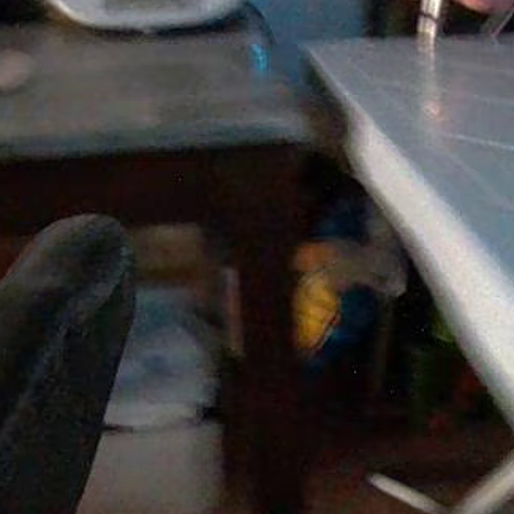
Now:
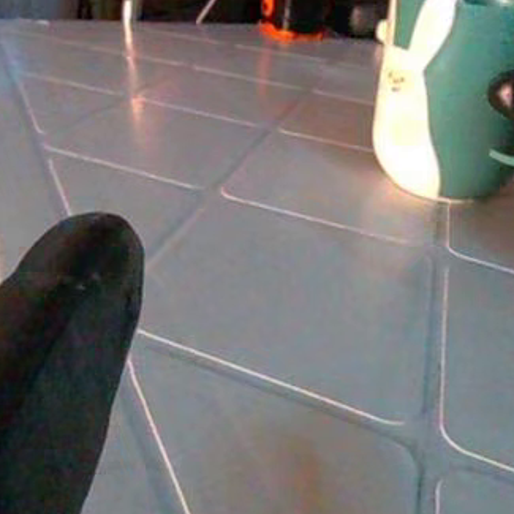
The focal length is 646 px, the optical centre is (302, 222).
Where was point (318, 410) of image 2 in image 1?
out of view
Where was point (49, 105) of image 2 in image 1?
[407, 104]
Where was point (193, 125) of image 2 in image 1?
out of view
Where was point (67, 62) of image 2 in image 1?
[402, 72]
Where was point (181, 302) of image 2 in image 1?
out of view
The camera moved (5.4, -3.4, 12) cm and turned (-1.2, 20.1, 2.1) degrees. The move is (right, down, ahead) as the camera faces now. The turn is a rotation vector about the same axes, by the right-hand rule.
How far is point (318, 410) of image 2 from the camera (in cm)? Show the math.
In image 1: out of view, so can't triangulate
Depth by eye ≈ 18.1 cm
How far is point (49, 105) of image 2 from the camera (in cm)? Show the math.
In image 1: (407, 104)
Lens distortion: small
Without the rotation = (407, 104) rotated by (1.2, -20.1, -2.1) degrees = (173, 89)
Shift in x = 173 - 49 = 124 px
Pixels from centre = 173 - 302 = -129 px
Depth = (focal length × move right - pixels from centre × move ahead) / shift = (646 × 5.4 - (-129) × 12) / 124 = (3488.4 - (-1548)) / 124 = 5036.4 / 124 = 40.6 cm
